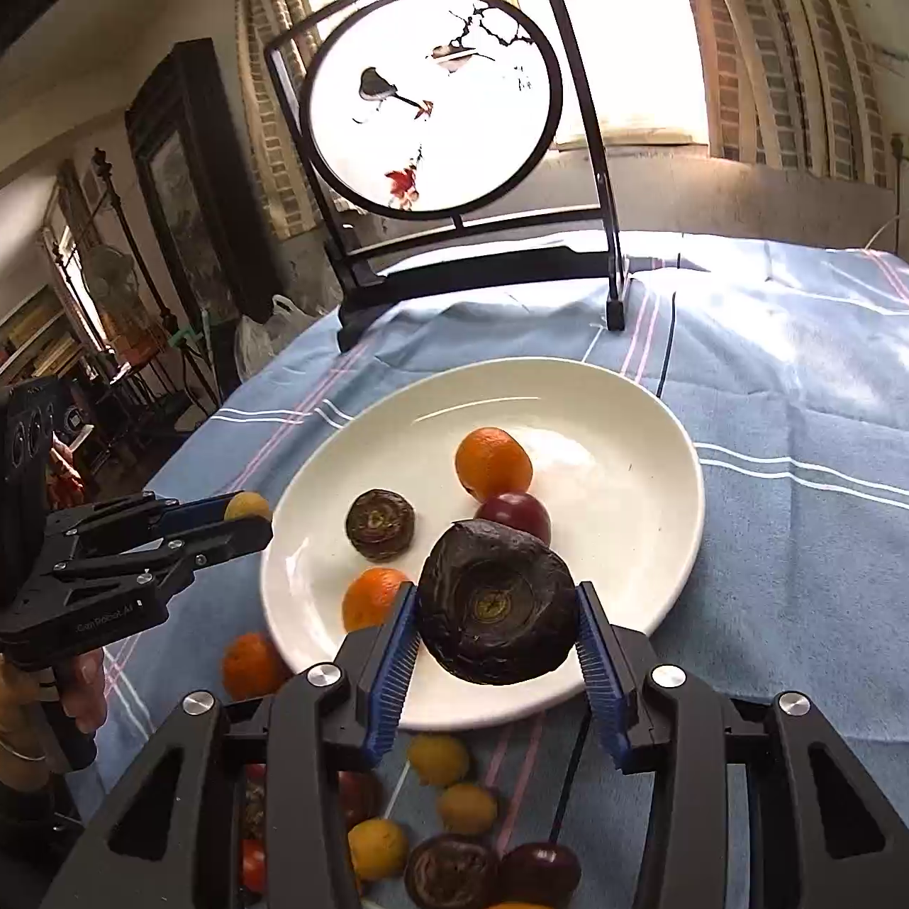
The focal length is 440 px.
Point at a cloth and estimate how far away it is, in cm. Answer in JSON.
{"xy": [856, 516], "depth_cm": 18.9}
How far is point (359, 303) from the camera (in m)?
0.534
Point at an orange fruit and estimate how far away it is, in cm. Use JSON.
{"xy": [493, 465], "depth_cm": 22.8}
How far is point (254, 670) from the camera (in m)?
0.186
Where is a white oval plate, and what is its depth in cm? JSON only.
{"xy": [620, 484], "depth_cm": 24.2}
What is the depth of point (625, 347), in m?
0.369
